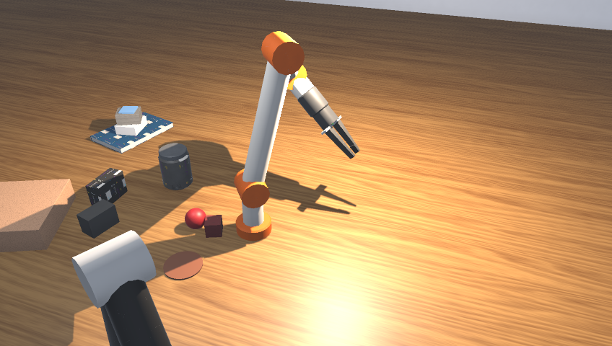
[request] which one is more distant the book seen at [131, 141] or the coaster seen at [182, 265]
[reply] book
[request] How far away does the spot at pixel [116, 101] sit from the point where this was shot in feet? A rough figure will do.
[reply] 6
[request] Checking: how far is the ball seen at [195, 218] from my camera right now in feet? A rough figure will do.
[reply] 4
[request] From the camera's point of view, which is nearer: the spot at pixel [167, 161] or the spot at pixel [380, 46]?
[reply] spot at pixel [167, 161]
